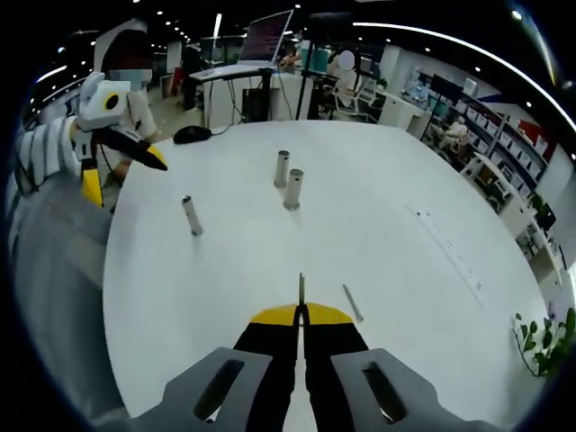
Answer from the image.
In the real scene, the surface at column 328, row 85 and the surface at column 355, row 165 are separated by 2365mm, point to point.
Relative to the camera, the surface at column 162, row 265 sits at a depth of 204mm.
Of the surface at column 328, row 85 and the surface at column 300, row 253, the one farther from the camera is the surface at column 328, row 85.
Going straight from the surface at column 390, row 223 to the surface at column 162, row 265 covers 373mm.
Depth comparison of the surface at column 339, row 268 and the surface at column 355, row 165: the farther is the surface at column 355, row 165.
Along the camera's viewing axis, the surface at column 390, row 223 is 321mm out.
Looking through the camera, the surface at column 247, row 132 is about 482mm away.
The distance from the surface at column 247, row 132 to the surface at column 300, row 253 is 396mm.
